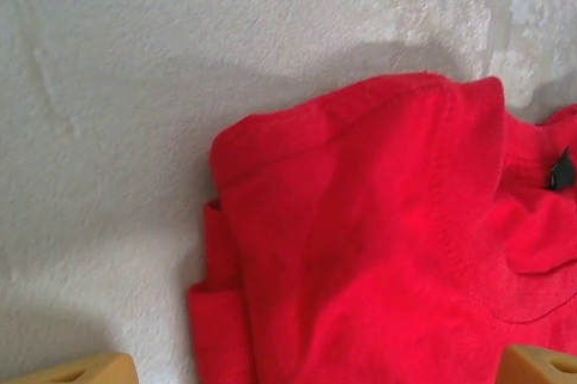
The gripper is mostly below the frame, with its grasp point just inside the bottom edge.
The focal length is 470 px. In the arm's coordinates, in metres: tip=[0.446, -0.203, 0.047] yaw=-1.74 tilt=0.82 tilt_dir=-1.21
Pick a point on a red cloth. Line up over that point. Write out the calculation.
Red cloth: at (392, 242)
Going straight down, the gripper lands at: (272, 348)
Offset right in the image ≈ 0.033 m
Offset up in the image ≈ 0.022 m
Image right, in the arm's axes = (cos(yaw), sin(yaw)) = (cos(-1.74), sin(-1.74)) = (-0.168, -0.986)
Image up, in the arm's axes = (-sin(yaw), cos(yaw)) = (0.986, -0.168)
Move = offset right · image right + offset up · image up = 0.033 · (-0.168, -0.986) + 0.022 · (0.986, -0.168) = (0.016, -0.036) m
New position = tip + move = (0.446, -0.203) + (0.016, -0.036) = (0.462, -0.239) m
Distance to move = √(0.016² + (-0.036)²) = 0.039 m
Lined up before moving (within 0.02 m)? 0.039 ≥ 0.02, so no
